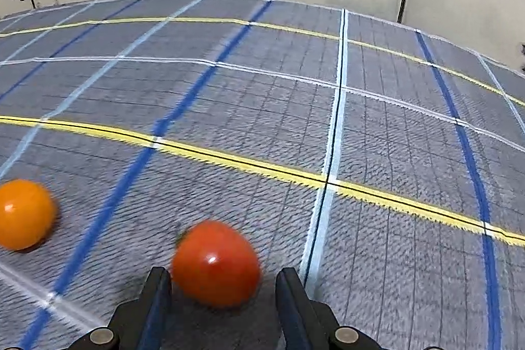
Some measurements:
If someone who confuses left with right were asked to point at the object on the right here, which would they point at, the orange fruit near (19, 212) or the red tomato-like fruit near (215, 264)? Answer in JSON.
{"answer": "the orange fruit"}

If I'm facing the camera, should I look to my left or right of the red tomato-like fruit near (215, 264) to find the orange fruit near (19, 212)? Answer in JSON.
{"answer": "right"}

